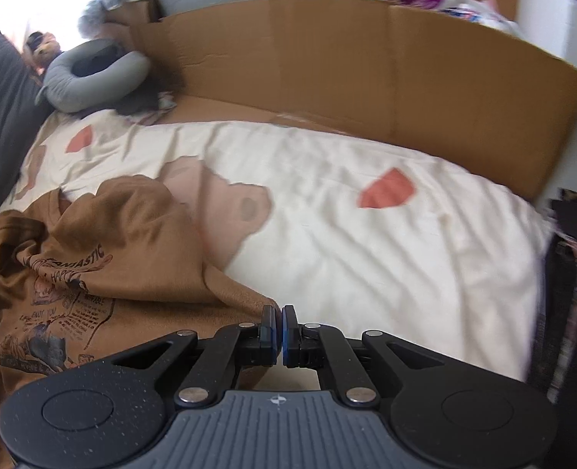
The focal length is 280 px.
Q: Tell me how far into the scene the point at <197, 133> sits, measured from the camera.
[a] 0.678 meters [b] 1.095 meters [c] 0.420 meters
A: c
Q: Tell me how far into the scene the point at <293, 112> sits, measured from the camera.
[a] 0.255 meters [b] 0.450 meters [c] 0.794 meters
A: b
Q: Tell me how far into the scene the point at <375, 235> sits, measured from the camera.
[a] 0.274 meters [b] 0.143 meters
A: a
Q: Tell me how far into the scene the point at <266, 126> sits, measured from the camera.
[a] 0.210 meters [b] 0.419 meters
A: b
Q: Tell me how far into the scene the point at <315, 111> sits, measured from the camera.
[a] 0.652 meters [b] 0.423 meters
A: b
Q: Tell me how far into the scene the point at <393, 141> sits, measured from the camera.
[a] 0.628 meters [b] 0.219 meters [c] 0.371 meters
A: c
